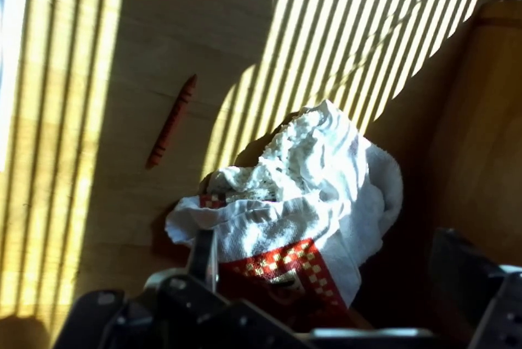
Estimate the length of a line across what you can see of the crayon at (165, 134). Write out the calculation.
Actual span: about 9.2 cm
Edges: (149, 168), (195, 74)
Apparent span = sqrt((195 - 149)^2 + (168 - 74)^2) = 105 px
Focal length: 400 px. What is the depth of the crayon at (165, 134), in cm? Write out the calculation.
Distance = focal length * actual span / apparent span = 400 * 9.2 / 105 = 35.0 cm
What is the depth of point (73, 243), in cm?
35.4
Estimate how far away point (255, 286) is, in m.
0.45
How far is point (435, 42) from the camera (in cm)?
43.9
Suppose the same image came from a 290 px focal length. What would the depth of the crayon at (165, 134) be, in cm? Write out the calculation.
Distance = focal length * actual span / apparent span = 290 * 9.2 / 105 = 25.4 cm
